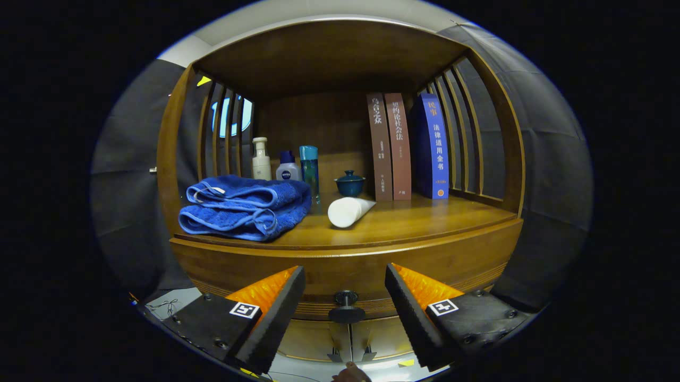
Operator: Who is nearer to the camera, the towel located at column 244, row 207 or the wooden cabinet located at column 340, row 260?
Robot: The wooden cabinet
Operator: distance from camera to the tabletop located at column 425, row 220? Round it.
Robot: Approx. 21 centimeters
Operator: How far away does the small teapot located at column 350, row 184 sit from the point where this was shot? Round it.
Robot: Approx. 39 centimeters
Operator: dist the small teapot located at column 350, row 184 to pixel column 461, row 276? Round it.
Robot: Approx. 30 centimeters
